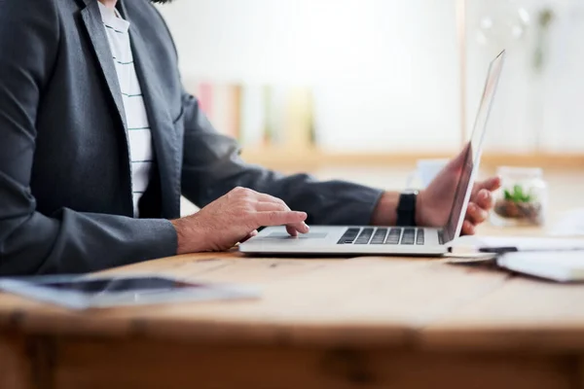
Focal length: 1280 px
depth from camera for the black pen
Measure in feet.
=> 4.5 feet.
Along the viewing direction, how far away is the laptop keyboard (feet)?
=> 5.1 feet.
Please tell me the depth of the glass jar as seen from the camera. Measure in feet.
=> 6.3 feet.
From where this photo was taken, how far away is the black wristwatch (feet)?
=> 5.5 feet.
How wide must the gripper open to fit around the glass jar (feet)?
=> 0.3 feet.
